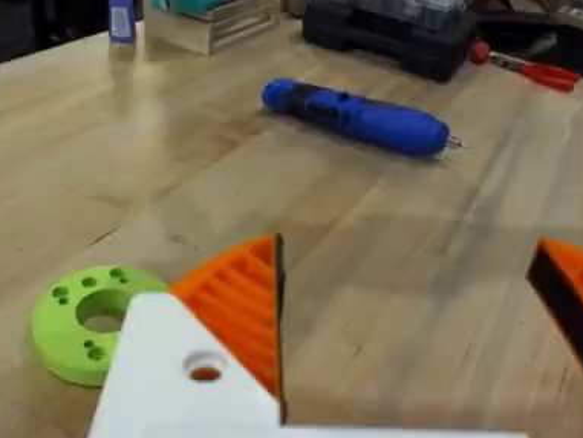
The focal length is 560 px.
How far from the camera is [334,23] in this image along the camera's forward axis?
81.0 cm

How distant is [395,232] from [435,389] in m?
0.17

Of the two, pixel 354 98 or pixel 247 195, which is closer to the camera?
pixel 247 195

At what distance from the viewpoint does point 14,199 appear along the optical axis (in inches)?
17.86

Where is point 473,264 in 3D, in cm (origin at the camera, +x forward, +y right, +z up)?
(47.3, 15.3, -3.8)

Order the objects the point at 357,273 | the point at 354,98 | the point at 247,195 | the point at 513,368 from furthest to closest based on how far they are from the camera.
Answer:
1. the point at 354,98
2. the point at 247,195
3. the point at 357,273
4. the point at 513,368

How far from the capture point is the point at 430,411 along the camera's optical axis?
0.35 m

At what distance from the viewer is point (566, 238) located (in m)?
0.53

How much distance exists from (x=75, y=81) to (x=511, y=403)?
55.7 cm

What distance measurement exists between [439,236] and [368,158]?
0.13m

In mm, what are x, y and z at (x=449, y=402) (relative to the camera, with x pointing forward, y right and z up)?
(354, 100, -116)

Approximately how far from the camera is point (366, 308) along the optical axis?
0.41 metres

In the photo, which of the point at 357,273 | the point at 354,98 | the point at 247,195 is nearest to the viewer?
the point at 357,273

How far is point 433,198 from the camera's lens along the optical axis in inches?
21.63

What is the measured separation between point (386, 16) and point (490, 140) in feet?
0.85

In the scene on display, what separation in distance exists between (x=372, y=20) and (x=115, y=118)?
420 mm

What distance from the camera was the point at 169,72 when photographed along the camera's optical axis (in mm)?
698

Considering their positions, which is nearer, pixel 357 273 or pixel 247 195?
pixel 357 273

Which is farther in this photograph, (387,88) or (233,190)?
(387,88)

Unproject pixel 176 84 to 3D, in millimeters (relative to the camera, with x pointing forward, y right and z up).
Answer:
(672, -139, 161)

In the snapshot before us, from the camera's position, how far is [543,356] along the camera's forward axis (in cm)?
39.9

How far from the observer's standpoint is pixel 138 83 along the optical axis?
0.66m

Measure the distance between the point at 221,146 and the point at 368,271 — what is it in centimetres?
21.7
